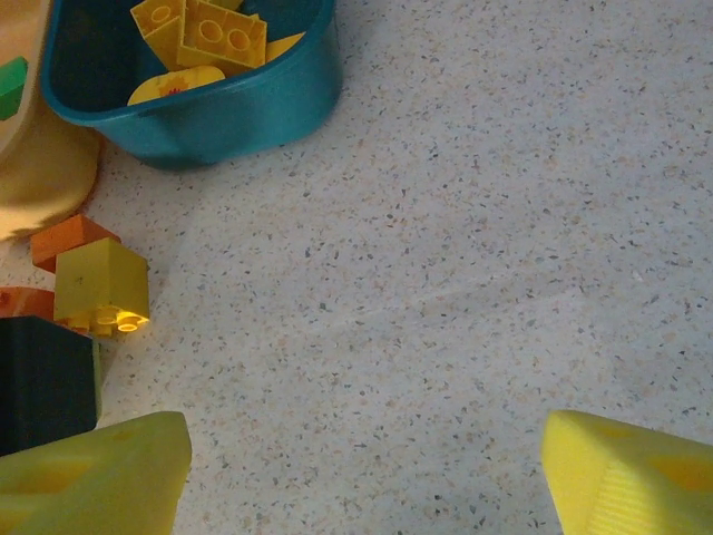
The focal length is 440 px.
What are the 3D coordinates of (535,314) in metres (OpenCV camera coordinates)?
(0.080, 0.019, 0.197)

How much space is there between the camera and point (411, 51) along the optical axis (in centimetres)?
26.9

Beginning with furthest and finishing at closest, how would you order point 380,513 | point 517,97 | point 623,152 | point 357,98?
point 357,98, point 517,97, point 623,152, point 380,513

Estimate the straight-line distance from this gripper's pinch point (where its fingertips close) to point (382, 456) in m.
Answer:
0.107

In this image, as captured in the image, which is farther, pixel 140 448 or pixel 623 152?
pixel 623 152

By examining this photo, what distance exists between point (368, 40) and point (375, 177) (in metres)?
0.105

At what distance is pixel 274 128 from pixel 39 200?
0.143m

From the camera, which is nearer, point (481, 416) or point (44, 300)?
point (481, 416)

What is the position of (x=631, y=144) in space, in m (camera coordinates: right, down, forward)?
(0.137, -0.064, 0.217)

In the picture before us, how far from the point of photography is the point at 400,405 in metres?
0.196

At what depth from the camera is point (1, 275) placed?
0.902 ft

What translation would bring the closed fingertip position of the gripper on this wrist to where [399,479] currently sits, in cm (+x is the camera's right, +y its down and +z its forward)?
(1.6, 5.4, 9.2)

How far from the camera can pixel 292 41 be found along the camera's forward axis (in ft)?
0.874

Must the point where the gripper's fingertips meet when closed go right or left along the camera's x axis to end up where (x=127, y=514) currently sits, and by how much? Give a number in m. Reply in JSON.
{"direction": "left", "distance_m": 0.039}

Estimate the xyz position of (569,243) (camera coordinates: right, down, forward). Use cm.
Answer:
(10.0, -1.3, 20.6)

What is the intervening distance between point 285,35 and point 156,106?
13.1 centimetres

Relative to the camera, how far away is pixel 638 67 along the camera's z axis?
0.232m

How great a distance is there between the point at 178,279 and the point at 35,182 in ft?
0.312

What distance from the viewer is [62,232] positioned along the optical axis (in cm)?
23.4

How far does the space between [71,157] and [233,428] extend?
18.5cm

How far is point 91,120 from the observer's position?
208 mm

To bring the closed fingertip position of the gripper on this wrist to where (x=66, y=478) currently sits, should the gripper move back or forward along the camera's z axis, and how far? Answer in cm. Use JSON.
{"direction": "back", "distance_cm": 2.2}

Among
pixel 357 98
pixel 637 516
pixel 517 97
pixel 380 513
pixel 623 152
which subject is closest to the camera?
pixel 637 516

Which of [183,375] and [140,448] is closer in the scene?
[140,448]

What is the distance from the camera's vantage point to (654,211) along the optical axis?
7.98 inches

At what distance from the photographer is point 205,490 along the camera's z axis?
20.0 cm

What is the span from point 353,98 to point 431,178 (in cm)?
7.7
